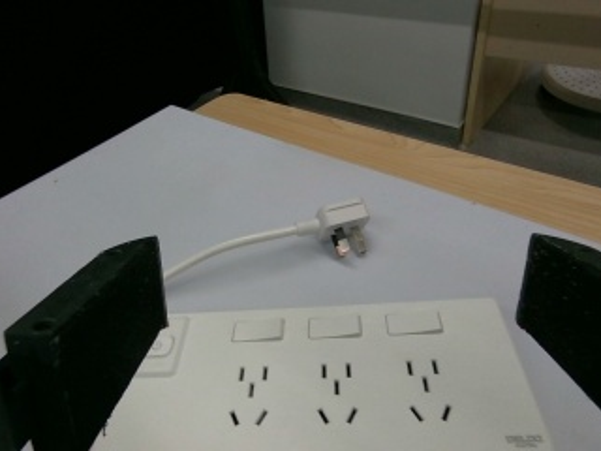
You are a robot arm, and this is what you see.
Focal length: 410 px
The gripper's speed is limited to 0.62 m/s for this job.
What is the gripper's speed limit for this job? 0.62 m/s
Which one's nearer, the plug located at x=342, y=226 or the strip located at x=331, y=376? the strip
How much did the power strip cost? Can't tell from the photo.
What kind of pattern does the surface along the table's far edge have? Light wood grain
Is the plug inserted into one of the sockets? No, it's lying loose.
